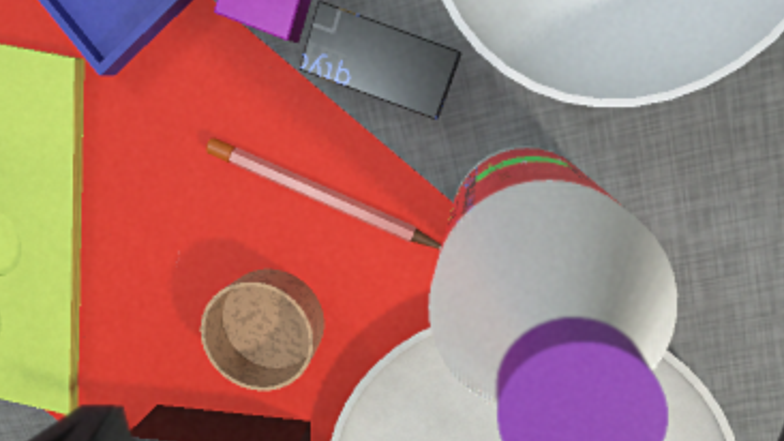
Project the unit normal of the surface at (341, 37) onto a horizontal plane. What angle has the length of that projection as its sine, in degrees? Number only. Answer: 0
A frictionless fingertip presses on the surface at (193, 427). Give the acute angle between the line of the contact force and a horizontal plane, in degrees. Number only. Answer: 0
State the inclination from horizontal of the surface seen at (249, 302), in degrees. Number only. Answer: 0
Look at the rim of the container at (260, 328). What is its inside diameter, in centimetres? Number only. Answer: 5
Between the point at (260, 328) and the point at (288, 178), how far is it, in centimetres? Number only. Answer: 8
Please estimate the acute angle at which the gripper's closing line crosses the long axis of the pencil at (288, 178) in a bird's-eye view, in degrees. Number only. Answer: 22
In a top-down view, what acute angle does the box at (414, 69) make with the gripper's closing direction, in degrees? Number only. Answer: 19
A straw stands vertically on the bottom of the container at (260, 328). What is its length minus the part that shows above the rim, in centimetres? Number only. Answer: 2
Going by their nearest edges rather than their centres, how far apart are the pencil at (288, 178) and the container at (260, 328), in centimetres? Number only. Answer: 4
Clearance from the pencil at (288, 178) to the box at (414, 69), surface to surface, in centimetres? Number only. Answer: 5
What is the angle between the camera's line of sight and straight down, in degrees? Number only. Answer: 14
